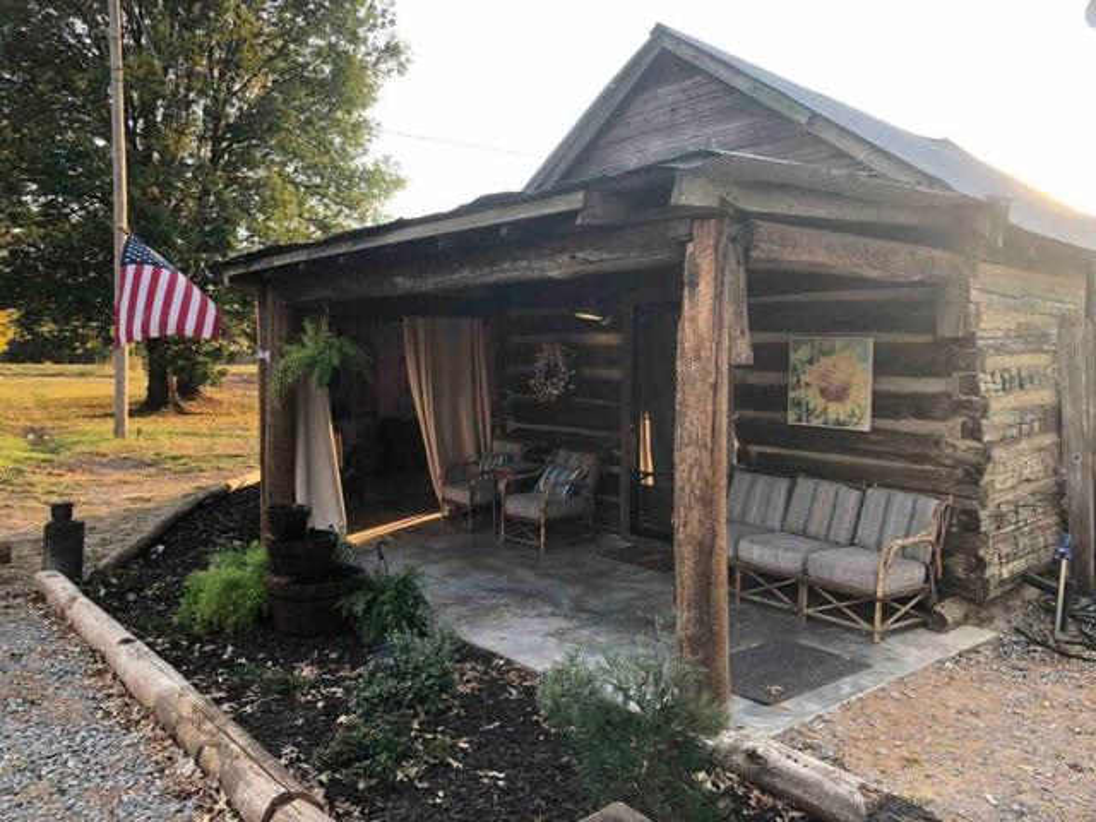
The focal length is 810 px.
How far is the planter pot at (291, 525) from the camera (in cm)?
518.8
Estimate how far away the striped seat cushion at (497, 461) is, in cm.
850.0
